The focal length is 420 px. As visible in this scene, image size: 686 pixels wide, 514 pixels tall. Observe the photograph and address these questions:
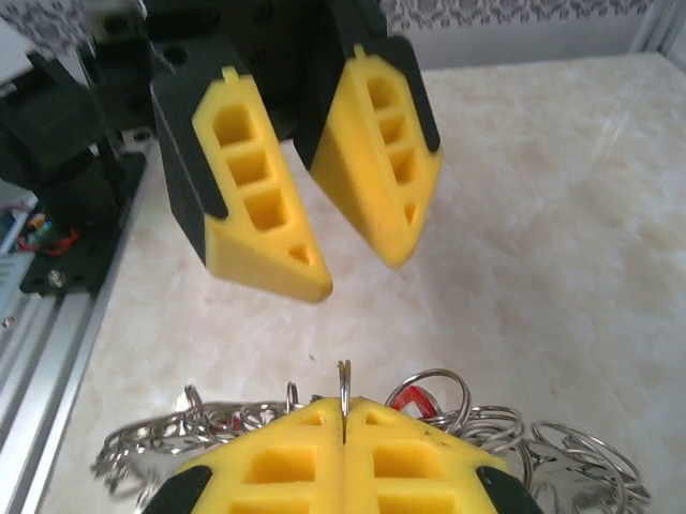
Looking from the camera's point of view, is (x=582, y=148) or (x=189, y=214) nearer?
(x=189, y=214)

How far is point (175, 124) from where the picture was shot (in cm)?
10.3

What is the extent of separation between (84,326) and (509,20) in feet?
2.239

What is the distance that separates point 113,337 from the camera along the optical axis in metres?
0.341

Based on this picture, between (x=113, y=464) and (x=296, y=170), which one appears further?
(x=296, y=170)

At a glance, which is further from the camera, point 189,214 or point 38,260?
point 38,260

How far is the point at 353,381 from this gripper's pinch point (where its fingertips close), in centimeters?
22.4

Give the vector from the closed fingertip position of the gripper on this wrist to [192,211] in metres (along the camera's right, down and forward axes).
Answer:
(-0.042, -0.049, 0.021)

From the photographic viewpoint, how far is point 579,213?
1.350ft

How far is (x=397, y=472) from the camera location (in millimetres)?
72

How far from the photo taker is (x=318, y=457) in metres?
0.066

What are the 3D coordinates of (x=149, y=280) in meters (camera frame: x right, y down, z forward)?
(-0.175, 0.017, 0.380)

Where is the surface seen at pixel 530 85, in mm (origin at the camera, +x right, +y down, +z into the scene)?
(255, -241, 571)

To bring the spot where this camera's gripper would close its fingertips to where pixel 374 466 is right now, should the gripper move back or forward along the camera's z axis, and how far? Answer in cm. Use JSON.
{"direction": "back", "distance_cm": 2.8}

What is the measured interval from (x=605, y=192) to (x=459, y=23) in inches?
14.02

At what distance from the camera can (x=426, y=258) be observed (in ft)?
1.256

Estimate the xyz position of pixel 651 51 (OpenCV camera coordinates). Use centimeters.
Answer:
(48.1, -32.8, 65.1)

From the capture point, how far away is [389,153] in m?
0.129

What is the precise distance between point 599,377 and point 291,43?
0.307 metres

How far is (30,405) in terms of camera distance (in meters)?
0.309

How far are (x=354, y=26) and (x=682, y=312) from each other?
35.9 cm

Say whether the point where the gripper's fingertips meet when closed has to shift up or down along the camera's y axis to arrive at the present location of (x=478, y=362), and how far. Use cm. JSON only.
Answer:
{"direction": "down", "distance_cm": 4.1}

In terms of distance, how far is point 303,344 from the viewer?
33.2 cm

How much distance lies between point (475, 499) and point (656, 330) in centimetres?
35.4

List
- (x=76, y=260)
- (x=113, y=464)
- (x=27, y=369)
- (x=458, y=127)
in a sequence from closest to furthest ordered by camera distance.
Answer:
(x=113, y=464) → (x=27, y=369) → (x=76, y=260) → (x=458, y=127)

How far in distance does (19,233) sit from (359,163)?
0.436 m

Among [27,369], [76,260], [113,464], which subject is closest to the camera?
[113,464]
